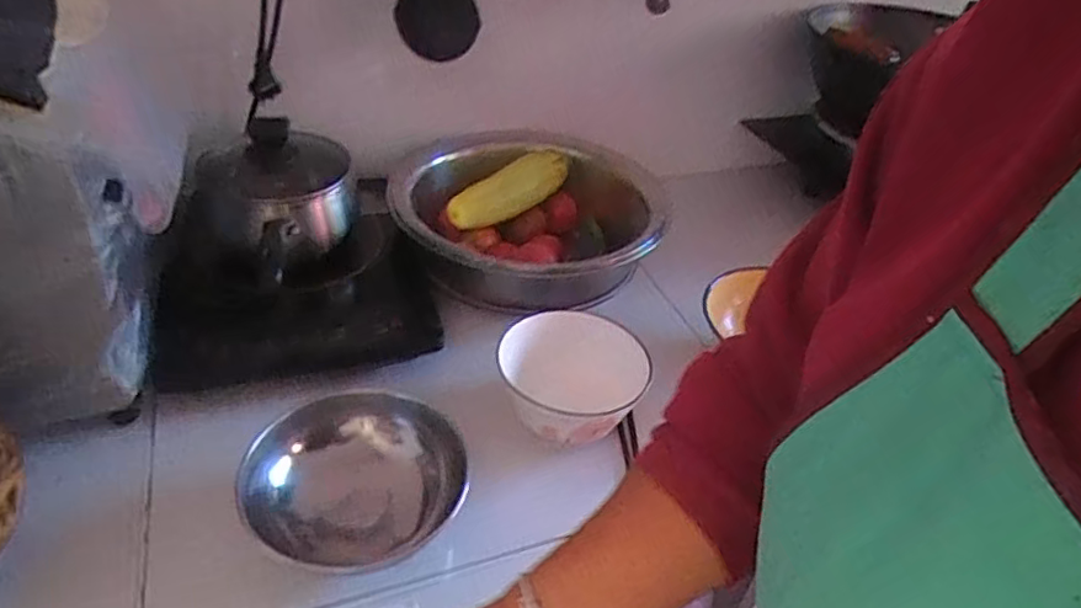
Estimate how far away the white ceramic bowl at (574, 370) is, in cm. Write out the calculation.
Edge pixels: (497, 368), (653, 368)
Actual size ≈ 16.0 cm
Size in pixels = 653 - 497 = 156 px
Focal length ≈ 690 px
Distance = focal length · actual size / size in pixels = 690 · 16.0 / 156 = 70.8 cm
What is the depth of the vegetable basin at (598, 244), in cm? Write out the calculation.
Edge pixels: (398, 226), (669, 205)
Actual size ≈ 36.3 cm
Size in pixels = √((669 - 398)² + (226 - 205)²) = 272 px
Distance = focal length · actual size / size in pixels = 690 · 36.3 / 272 = 92.1 cm
